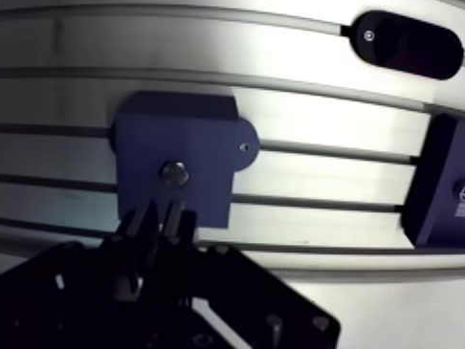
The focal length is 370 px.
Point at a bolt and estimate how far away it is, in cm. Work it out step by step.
Location: (174, 173)
Endpoints: (159, 174), (188, 174)
Span in the image = 188 - 159 = 29 px
Physical span: about 1.8 cm
Distance from the camera = focal length * physical span / span in the image = 370 * 1.8 / 29 = 23.0 cm
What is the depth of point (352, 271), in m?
0.354
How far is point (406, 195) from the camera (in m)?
0.318
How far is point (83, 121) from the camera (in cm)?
28.1
